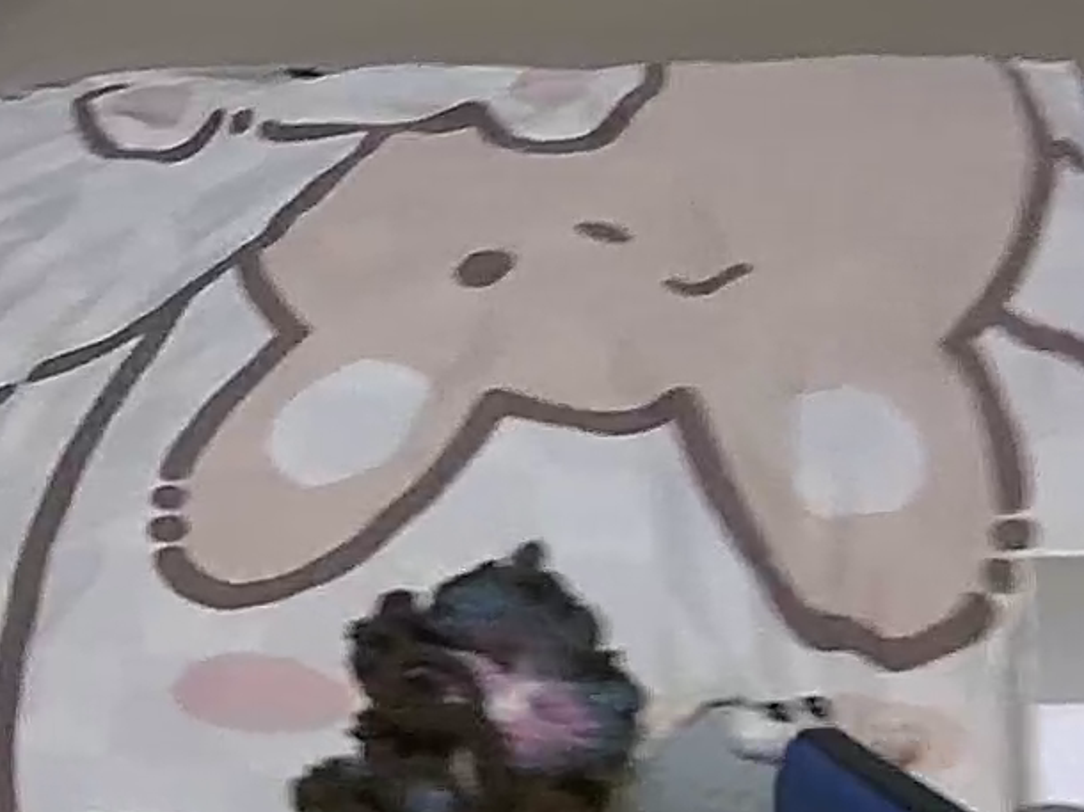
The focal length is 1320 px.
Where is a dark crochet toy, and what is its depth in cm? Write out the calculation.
Pixel: (493, 731)
Opposite edges: (363, 709), (608, 806)
Size in pixels = sqrt((608 - 363)^2 + (806 - 709)^2) = 264 px
True size ≈ 5.7 cm
Distance = focal length * true size / size in pixels = 1320 * 5.7 / 264 = 28.5 cm
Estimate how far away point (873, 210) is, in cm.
47.7
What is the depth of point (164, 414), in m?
0.459
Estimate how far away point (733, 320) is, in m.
0.445
